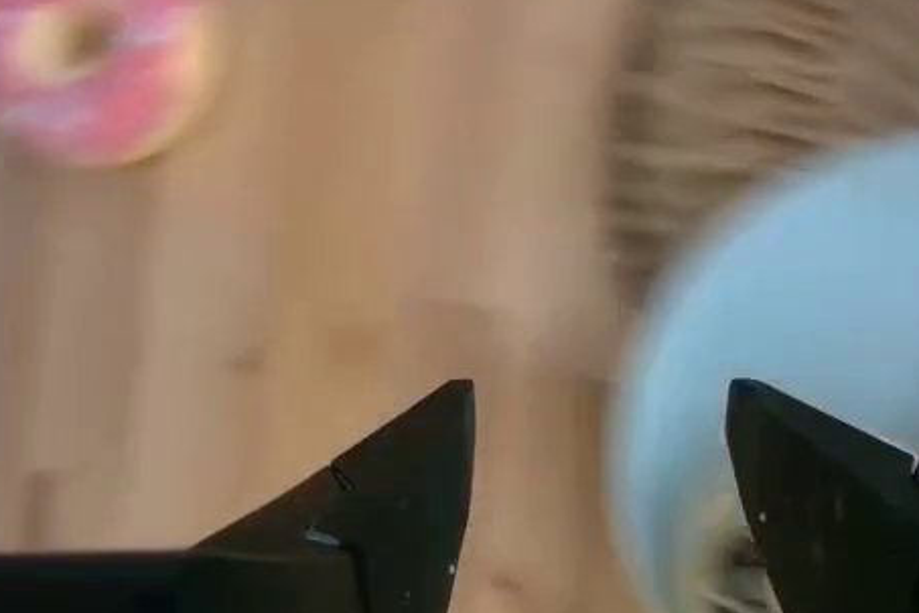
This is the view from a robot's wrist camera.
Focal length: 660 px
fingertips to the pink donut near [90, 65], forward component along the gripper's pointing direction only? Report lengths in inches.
About 6.5 inches.

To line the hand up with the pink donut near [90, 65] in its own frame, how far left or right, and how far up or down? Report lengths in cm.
Left by 18.5 centimeters, then up by 5.3 centimeters.

